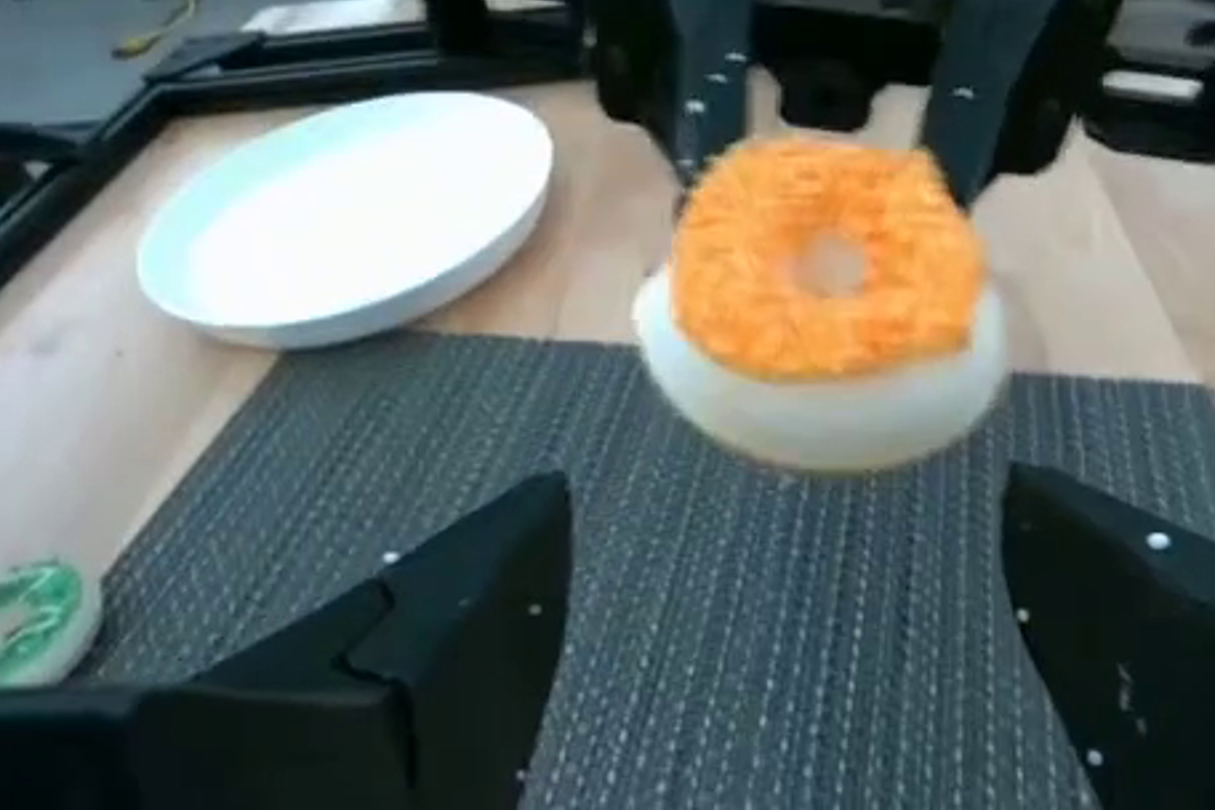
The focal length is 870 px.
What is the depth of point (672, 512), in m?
0.28
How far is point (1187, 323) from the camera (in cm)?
31.5
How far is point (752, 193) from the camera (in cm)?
11.5
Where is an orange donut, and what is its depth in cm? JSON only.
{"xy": [803, 198], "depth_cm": 11.6}
